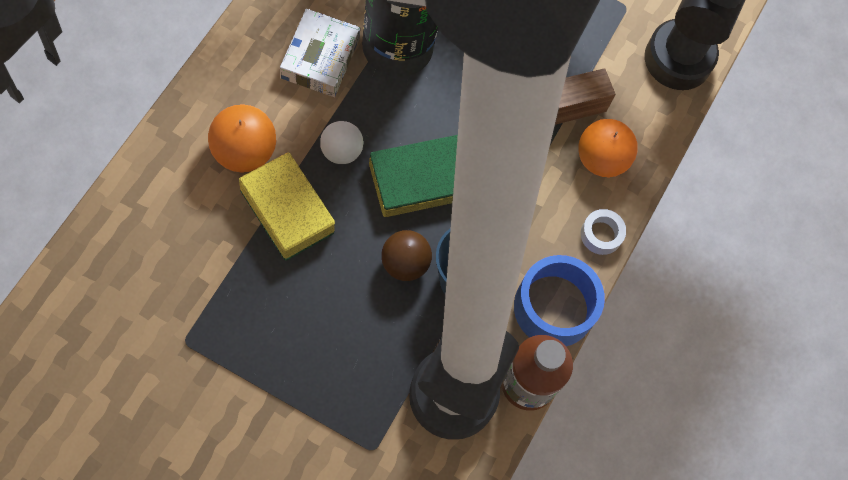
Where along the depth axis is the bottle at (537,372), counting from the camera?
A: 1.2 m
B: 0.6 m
A
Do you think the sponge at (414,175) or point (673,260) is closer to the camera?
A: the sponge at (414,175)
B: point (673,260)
A
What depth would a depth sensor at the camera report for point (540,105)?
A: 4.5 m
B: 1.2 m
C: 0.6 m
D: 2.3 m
C
